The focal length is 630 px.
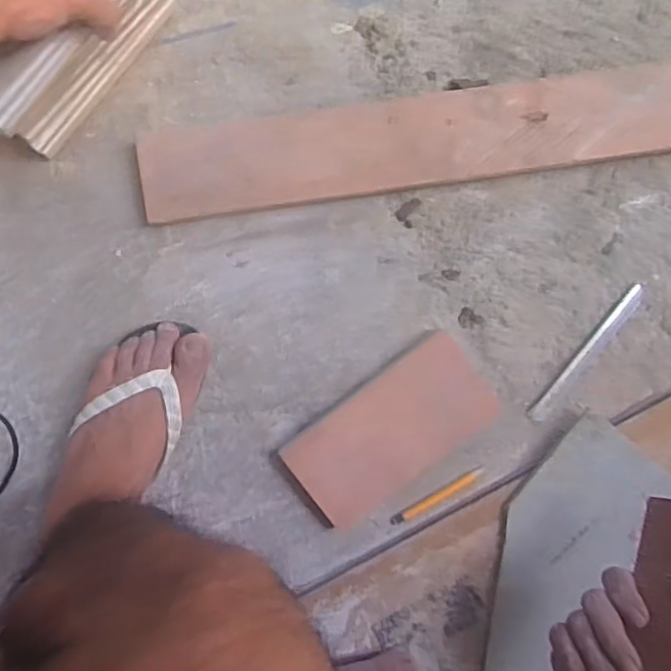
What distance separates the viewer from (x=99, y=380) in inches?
23.12

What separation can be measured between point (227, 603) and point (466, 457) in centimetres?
46.1

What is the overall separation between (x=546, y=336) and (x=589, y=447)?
116 mm

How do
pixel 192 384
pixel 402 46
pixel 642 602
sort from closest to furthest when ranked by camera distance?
pixel 642 602
pixel 192 384
pixel 402 46

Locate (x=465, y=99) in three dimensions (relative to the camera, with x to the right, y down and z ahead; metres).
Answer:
(0.127, -0.233, 0.627)

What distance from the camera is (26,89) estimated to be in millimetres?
478

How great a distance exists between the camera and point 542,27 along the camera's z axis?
2.180ft

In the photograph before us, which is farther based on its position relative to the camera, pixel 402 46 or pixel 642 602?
pixel 402 46

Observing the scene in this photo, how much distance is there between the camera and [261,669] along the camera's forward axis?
20.4 cm

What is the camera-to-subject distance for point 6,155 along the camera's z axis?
2.012 feet

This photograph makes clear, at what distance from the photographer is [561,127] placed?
62.5 cm

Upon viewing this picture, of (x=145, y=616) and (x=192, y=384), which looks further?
(x=192, y=384)

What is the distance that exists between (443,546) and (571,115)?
44.2cm

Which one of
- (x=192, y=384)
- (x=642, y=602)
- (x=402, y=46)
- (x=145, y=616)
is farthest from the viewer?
(x=402, y=46)

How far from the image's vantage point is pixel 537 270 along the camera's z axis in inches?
25.85

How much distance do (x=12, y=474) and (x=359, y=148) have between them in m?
0.469

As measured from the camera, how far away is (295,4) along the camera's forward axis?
64.5cm

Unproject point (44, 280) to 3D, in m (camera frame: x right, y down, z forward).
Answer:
(-0.294, -0.056, 0.622)

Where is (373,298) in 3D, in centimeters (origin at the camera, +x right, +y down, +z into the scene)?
(3.7, -3.7, 63.9)

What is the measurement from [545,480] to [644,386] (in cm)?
14.8

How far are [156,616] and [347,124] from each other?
0.503m

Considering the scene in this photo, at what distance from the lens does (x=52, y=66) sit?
48.2 cm

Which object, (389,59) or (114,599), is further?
(389,59)
